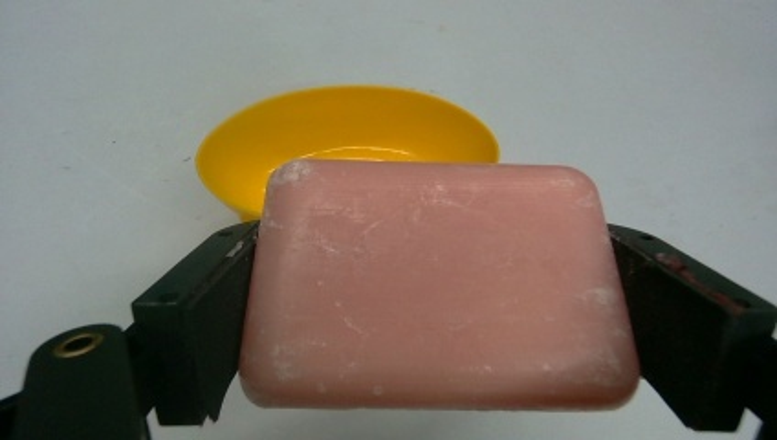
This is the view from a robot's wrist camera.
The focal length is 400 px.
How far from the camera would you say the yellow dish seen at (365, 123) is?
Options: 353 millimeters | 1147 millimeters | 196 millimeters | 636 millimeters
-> 196 millimeters
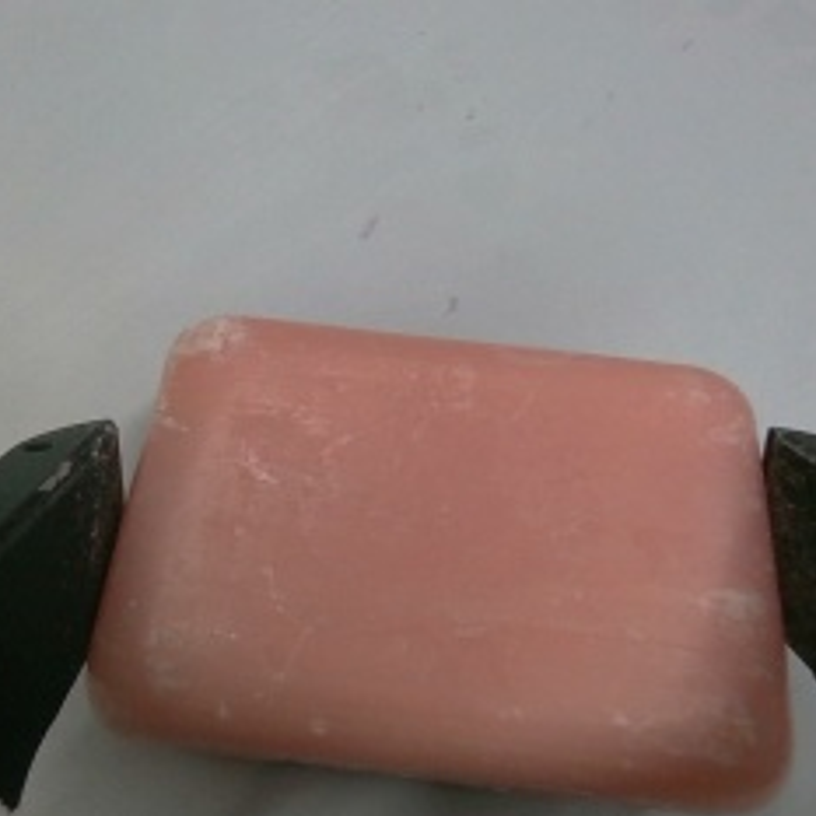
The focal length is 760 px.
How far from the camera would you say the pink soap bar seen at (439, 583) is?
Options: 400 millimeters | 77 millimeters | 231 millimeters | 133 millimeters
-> 77 millimeters
